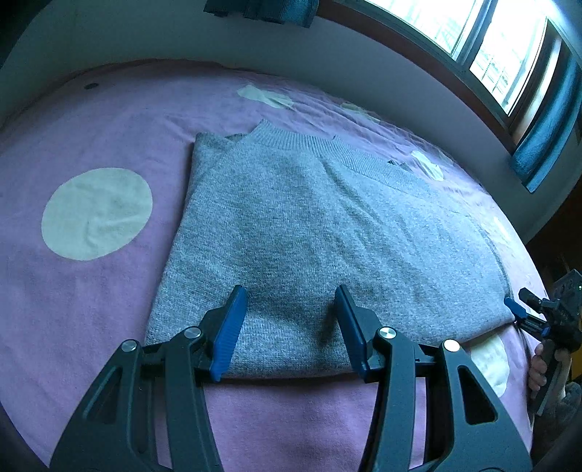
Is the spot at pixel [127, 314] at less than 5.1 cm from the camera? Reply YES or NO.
NO

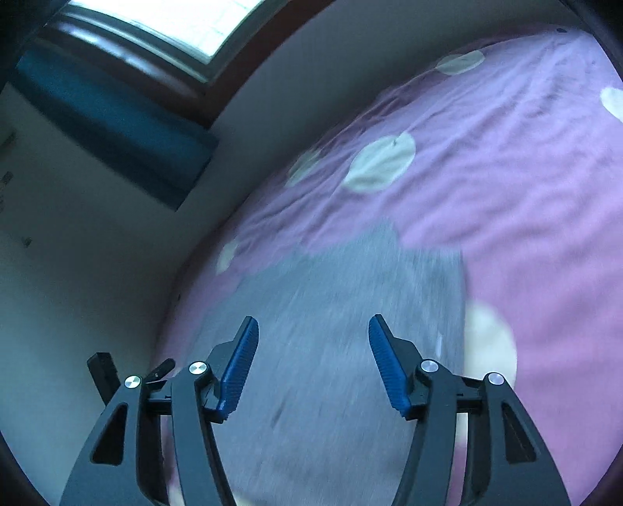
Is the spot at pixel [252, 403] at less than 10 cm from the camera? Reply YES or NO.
NO

